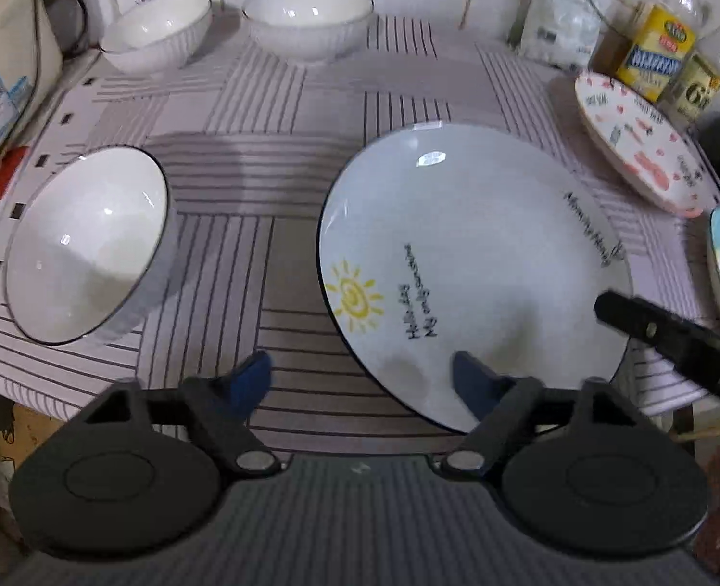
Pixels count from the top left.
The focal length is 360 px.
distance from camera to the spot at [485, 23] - 35.1 cm
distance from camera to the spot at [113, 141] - 24.5 cm
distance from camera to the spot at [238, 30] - 31.6 cm
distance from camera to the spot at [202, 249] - 21.7 cm
